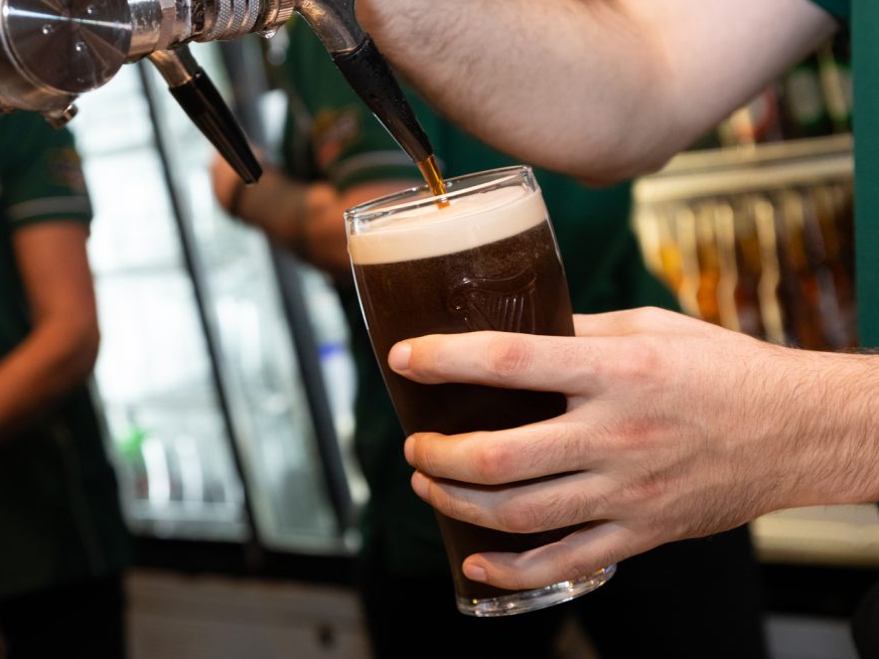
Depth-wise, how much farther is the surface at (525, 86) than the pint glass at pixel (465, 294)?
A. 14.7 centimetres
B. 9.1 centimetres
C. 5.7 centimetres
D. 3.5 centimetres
A.
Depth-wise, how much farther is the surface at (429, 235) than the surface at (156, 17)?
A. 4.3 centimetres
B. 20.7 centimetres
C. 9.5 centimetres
C.
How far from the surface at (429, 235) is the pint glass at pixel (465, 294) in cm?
2.5 centimetres
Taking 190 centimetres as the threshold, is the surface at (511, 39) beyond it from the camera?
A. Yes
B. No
B.
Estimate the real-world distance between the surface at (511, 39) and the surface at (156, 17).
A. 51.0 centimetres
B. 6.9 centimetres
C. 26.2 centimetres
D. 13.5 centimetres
C.
